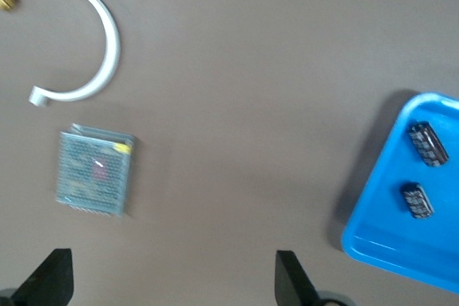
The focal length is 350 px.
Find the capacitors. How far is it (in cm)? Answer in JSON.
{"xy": [417, 198], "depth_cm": 49.0}
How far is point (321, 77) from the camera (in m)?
0.491
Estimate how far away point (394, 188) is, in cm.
51.9
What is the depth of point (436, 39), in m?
0.469
